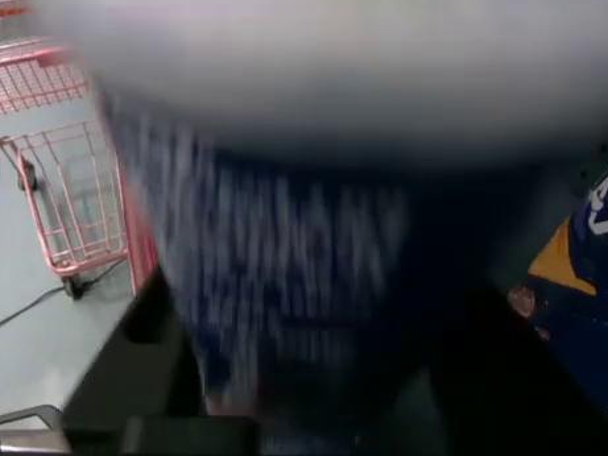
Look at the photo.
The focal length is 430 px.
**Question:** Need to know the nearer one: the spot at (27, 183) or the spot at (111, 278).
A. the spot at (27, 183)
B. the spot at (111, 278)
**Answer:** B. the spot at (111, 278)

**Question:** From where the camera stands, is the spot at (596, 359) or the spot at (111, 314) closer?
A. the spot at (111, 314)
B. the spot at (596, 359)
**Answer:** B. the spot at (596, 359)

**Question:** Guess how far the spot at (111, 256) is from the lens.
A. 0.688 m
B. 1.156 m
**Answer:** B. 1.156 m

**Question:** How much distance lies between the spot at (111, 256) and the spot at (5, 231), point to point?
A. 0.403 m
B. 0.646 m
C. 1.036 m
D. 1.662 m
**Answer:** A. 0.403 m

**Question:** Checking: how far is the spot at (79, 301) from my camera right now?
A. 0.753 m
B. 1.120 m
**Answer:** B. 1.120 m

